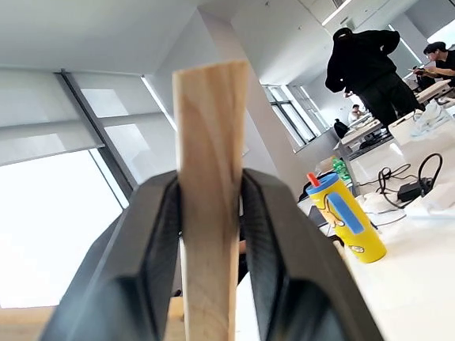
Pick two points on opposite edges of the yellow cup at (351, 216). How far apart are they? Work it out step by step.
True span ≈ 7.5 cm
Edges: (334, 229), (361, 210)
Span in pixels = sqrt((361 - 334)^2 + (229 - 210)^2) = 33 px
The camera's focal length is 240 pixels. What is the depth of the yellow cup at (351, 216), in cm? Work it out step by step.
Depth = focal length * true span / span in pixels = 240 * 7.5 / 33 = 54.5 cm
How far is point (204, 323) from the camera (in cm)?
9.9
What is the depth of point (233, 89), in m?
0.080
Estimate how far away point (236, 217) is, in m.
0.089
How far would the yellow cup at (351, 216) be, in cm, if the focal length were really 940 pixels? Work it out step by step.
Depth = focal length * true span / span in pixels = 940 * 7.5 / 33 = 213.6 cm
